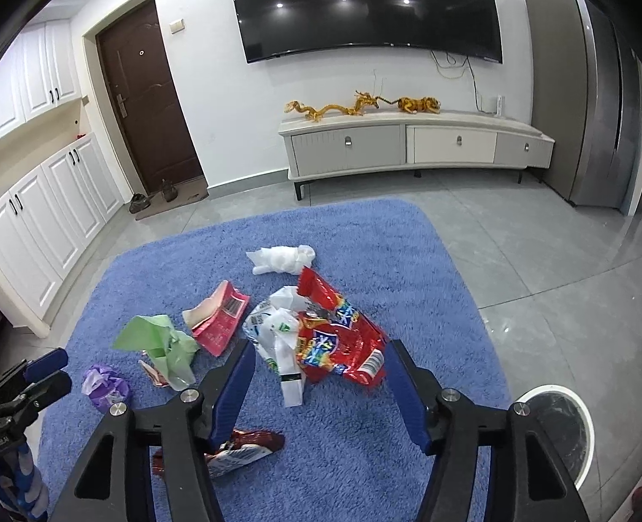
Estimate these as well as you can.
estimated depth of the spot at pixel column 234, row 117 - 133 centimeters
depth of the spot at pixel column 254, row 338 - 20 centimeters
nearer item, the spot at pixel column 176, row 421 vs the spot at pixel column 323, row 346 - the spot at pixel column 176, row 421
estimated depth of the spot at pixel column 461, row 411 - 6 centimeters
